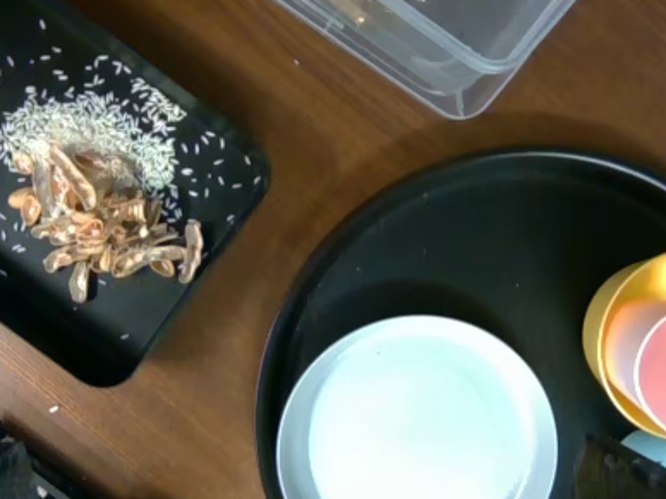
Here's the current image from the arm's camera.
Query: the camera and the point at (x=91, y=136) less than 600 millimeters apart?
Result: yep
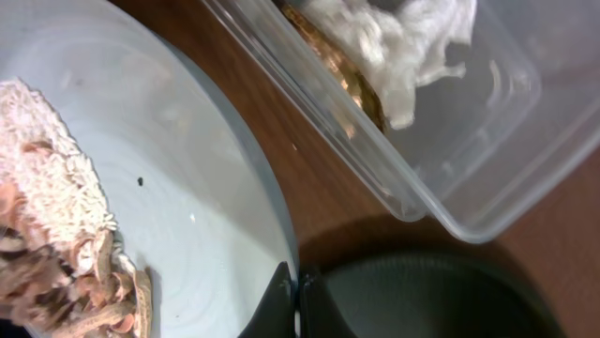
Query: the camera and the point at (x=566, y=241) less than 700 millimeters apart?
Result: yep
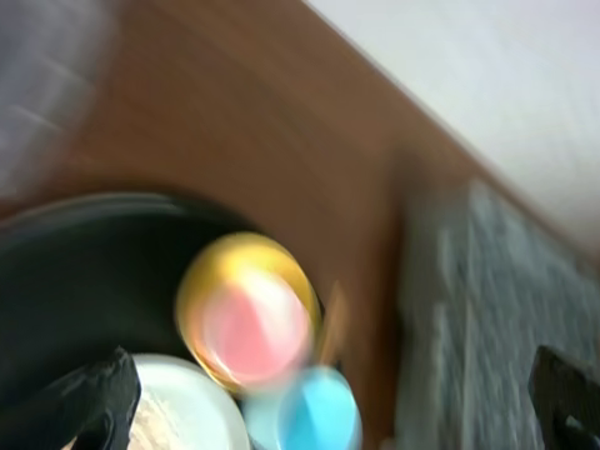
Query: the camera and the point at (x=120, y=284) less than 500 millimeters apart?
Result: yep
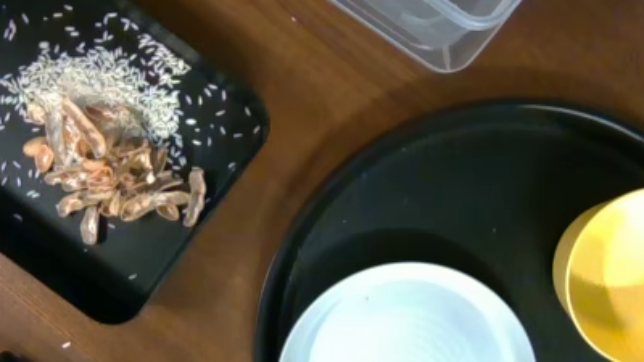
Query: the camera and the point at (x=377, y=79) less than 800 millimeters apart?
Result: yep
